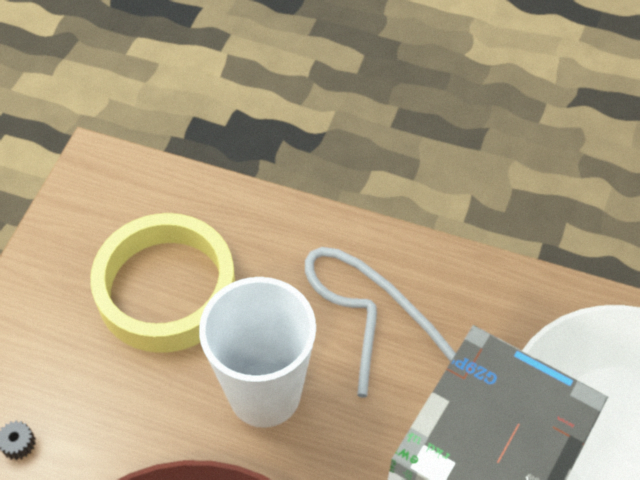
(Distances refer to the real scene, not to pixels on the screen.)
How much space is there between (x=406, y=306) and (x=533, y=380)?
24.5 cm

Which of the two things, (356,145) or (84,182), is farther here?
(356,145)

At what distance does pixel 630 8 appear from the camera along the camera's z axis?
6.413ft

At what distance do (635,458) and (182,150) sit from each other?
4.120ft

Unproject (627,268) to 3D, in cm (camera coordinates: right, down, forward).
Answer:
(49.5, 4.6, 165.1)

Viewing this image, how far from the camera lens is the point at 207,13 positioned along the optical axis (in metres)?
1.95

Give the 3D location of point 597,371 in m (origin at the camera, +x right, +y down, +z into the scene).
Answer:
(0.179, 0.085, 0.663)

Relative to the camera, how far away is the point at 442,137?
1790 mm

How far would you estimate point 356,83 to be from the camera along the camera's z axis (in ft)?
6.09

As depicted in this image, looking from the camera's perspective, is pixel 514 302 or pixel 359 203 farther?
pixel 359 203

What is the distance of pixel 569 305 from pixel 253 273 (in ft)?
0.71

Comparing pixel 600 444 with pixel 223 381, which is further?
pixel 600 444

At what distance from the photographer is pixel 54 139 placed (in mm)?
1787

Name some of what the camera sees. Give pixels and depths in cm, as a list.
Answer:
- cup [259,346]: 65.0 cm

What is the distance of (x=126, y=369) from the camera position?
0.67 m

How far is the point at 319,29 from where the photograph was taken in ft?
6.32

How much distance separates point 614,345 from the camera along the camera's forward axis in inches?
26.19

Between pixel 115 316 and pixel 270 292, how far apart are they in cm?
12.0
